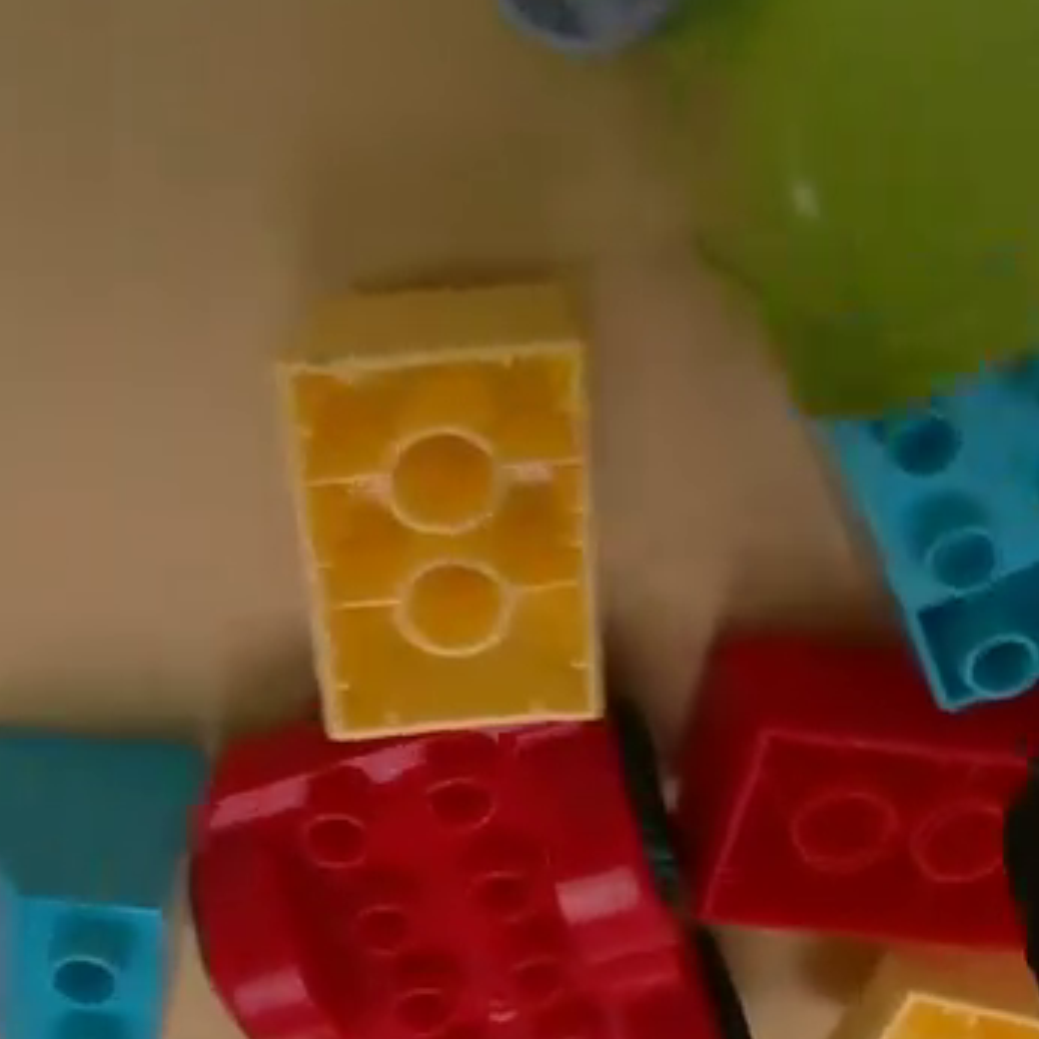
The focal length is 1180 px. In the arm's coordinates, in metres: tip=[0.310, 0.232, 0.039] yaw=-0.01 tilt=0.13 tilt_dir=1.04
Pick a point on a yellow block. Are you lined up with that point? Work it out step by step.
Yellow block: at (445, 511)
Spot straight below the gripper: (458, 564)
Error right in the image ≈ -0.001 m
Error up in the image ≈ 0.007 m
Image right, in the arm's axes = (cos(yaw), sin(yaw)) = (cos(-0.01), sin(-0.01)) = (1.000, -0.010)
Image up, in the arm's axes = (-sin(yaw), cos(yaw)) = (0.010, 1.000)
Move = error right × image right + error up × image up = -0.001 × (1.000, -0.010) + 0.007 × (0.010, 1.000) = (-0.001, 0.007) m
Target = tip + move = (0.310, 0.232) + (-0.001, 0.007) = (0.309, 0.239) m
Distance to move = √((-0.001)² + 0.007²) = 0.007 m
Lined up (within 0.02 m)? 0.007 < 0.02, so yes
